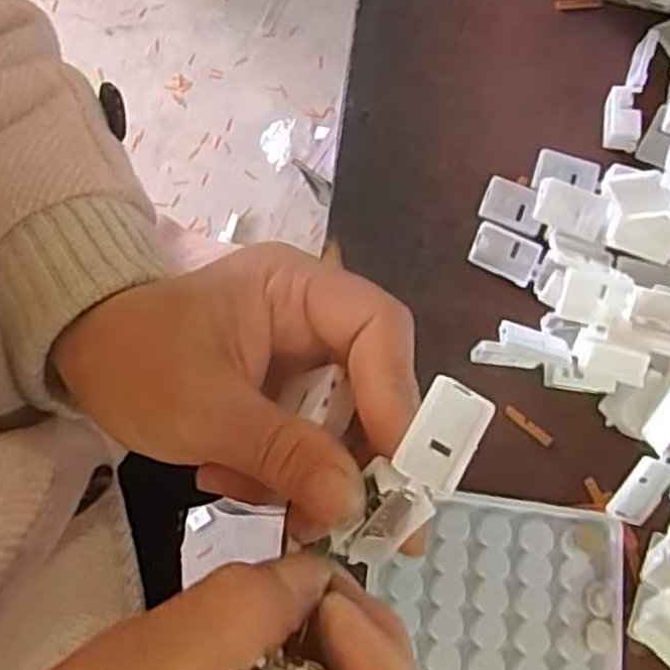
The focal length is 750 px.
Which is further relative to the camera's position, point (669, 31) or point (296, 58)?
point (296, 58)

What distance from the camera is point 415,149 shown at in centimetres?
33.6

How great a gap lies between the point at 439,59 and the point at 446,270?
0.104 metres

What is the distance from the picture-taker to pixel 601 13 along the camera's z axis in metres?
0.345

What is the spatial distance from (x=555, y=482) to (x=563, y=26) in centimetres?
20.9

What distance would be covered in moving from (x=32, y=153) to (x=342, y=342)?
148 mm

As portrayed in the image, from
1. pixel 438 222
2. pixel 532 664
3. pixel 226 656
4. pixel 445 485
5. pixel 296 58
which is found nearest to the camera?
pixel 226 656

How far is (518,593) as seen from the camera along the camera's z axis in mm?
299

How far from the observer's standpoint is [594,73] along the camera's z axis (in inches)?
13.22

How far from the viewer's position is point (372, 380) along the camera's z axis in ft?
0.687

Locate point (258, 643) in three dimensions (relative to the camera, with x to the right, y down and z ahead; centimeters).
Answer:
(-1.8, 7.0, 18.5)

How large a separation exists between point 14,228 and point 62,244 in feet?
0.070

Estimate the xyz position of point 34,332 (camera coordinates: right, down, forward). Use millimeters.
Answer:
(-98, -1, 247)

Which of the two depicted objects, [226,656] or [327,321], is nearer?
[226,656]

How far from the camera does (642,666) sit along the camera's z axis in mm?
296

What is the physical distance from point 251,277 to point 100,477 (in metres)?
0.162

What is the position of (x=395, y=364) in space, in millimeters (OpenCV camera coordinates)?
(17, 7, 210)

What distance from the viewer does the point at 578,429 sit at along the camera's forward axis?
31.4 centimetres

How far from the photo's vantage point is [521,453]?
1.018 ft

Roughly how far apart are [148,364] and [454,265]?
15.4 centimetres

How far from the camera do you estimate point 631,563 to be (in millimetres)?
301

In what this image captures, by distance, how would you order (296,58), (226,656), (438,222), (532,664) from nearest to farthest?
(226,656)
(532,664)
(438,222)
(296,58)
